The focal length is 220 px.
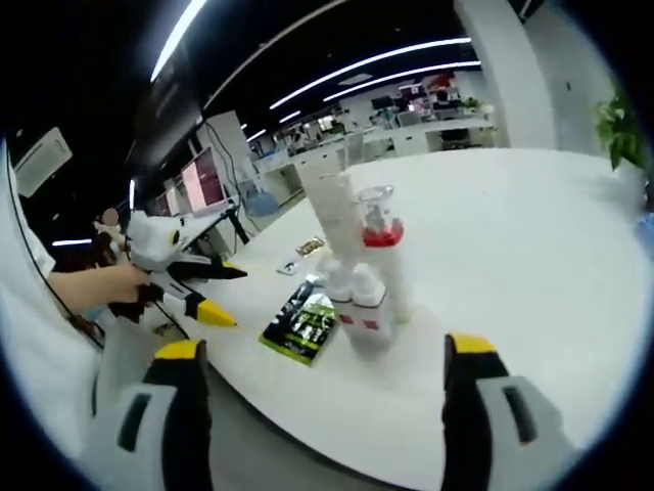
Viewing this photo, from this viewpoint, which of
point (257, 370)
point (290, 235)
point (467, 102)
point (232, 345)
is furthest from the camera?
point (467, 102)

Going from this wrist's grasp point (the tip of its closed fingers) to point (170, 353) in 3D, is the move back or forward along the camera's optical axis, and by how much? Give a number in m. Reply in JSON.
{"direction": "back", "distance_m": 0.052}

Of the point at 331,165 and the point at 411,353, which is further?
the point at 331,165

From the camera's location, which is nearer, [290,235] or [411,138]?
[290,235]

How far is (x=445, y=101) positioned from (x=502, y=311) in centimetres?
404.5

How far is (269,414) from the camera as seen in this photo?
0.617 ft

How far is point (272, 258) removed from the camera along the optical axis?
0.544m

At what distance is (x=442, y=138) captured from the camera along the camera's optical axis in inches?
101.42

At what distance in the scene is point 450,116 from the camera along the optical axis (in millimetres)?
2557

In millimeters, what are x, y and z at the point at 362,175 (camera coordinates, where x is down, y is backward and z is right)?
(-314, -936, 170)

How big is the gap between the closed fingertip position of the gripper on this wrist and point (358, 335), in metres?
0.118

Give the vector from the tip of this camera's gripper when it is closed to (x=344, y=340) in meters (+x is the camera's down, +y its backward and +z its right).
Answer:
(0.069, -0.131, 0.014)

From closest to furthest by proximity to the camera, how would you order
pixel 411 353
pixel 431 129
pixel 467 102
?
pixel 411 353 → pixel 431 129 → pixel 467 102

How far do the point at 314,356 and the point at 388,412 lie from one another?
0.401ft

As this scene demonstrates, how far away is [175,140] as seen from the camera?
0.551m

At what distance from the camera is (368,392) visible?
0.185m

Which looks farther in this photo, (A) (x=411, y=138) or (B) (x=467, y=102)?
(B) (x=467, y=102)

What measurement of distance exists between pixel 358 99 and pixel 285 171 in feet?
9.498

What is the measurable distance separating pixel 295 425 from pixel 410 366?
0.142m

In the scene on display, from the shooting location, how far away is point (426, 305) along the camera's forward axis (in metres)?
0.254

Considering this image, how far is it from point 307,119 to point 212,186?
16.823 feet

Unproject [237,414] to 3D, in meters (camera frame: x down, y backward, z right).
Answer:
(0.230, -0.202, -0.118)

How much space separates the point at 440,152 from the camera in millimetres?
882

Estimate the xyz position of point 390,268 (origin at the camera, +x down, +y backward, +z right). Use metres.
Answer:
(0.024, -0.207, 0.066)

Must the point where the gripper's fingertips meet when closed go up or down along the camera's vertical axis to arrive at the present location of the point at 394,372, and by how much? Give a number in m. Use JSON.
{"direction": "down", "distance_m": 0.084}

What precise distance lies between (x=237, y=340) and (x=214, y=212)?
1.918 ft

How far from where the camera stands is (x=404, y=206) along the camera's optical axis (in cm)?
52.6
